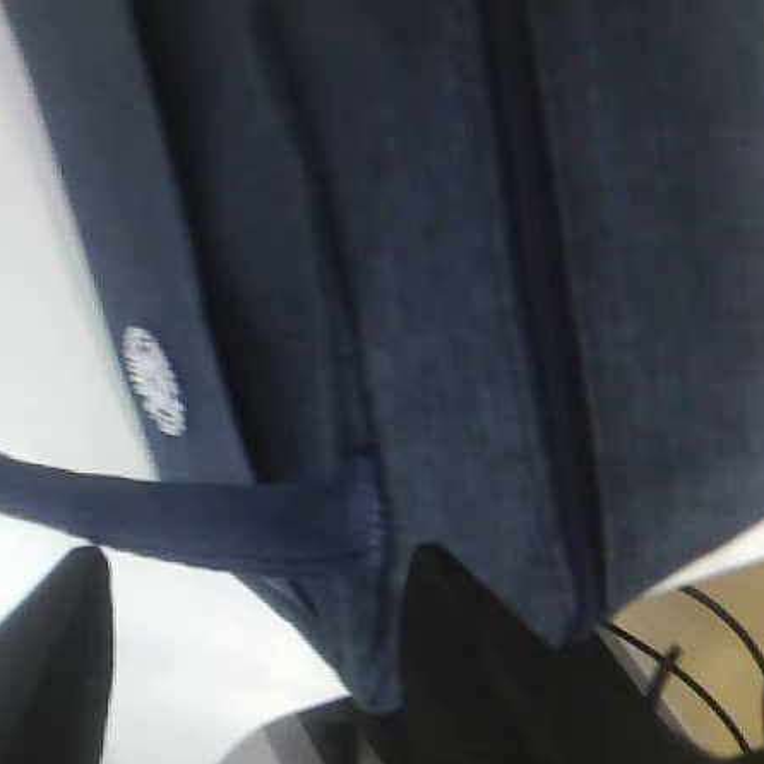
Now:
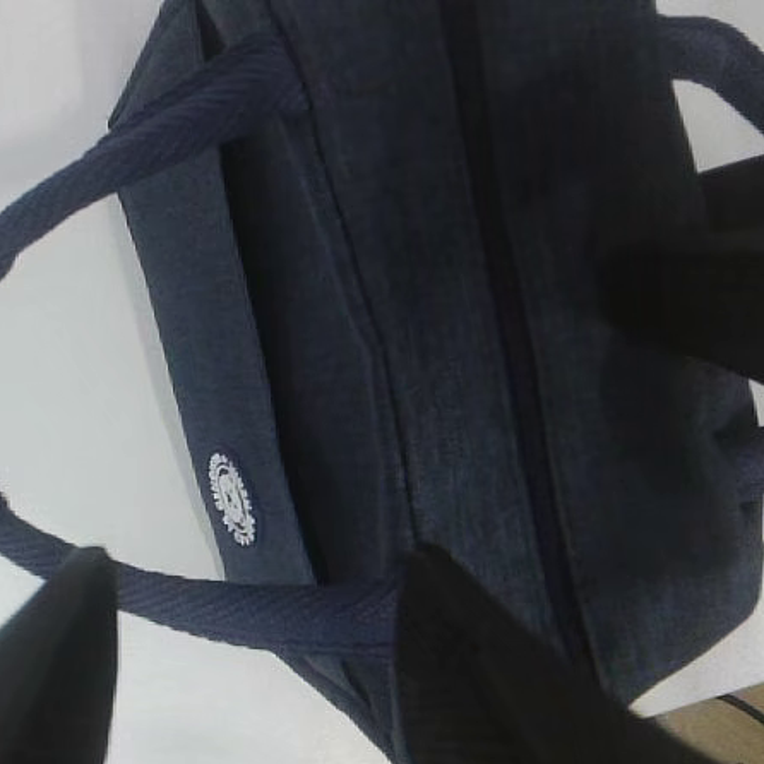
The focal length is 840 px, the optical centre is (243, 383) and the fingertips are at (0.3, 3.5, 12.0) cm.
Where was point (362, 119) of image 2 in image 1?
out of view
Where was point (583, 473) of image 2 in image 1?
[627, 343]
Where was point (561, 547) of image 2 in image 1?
[583, 438]
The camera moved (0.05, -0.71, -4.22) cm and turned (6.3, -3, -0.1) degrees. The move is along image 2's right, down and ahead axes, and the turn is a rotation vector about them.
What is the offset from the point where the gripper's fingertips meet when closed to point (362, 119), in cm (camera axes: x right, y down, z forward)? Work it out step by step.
Match in image 1: out of view, so can't triangulate
Depth by eye: about 15.8 cm
Right of the camera = (x - centre x) * depth / focal length = (362 - 243) * 15.8 / 840 = 2.2 cm
Down from the camera = (y - centre y) * depth / focal length = (119 - 383) * 15.8 / 840 = -5.0 cm
Offset = (right, down, depth) - fingertips = (2.2, -5.0, 15.8) - (0.3, 3.5, 12.0) = (1.9, -8.5, 3.8) cm
Between the fingers? no
